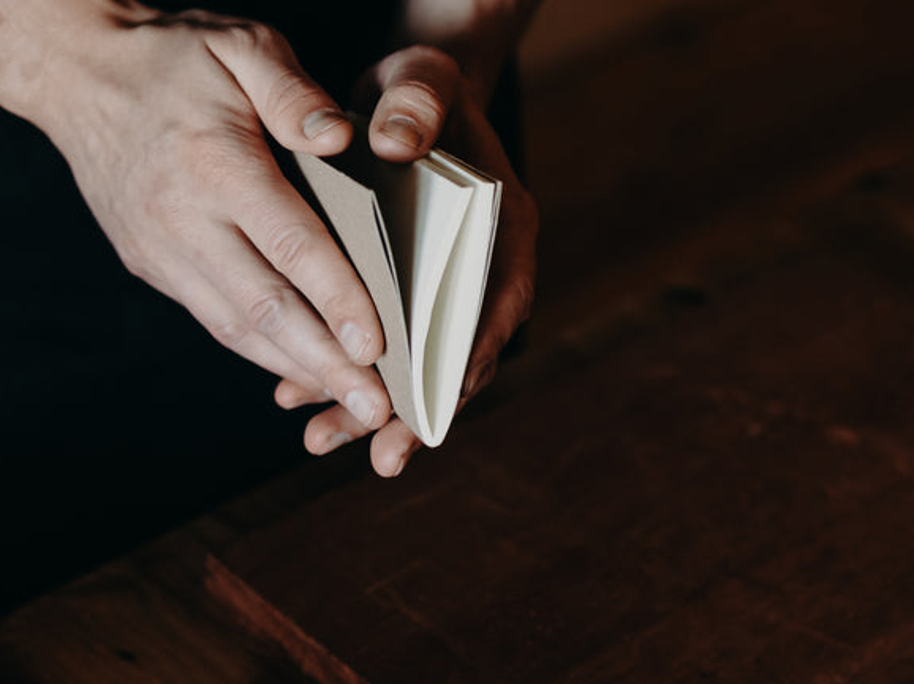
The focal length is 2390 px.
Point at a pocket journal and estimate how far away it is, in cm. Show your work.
Location: (415, 266)
Edge pixels: (362, 125), (441, 436)
Size in pixels = sqrt((441 - 362)**2 + (436 - 125)**2) = 321 px
Physical size ~ 12.9 cm
Distance = focal length * physical size / size in pixels = 2390 * 12.9 / 321 = 96.0 cm
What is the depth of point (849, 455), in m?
1.07
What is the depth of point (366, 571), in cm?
100.3
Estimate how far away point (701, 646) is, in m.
0.96
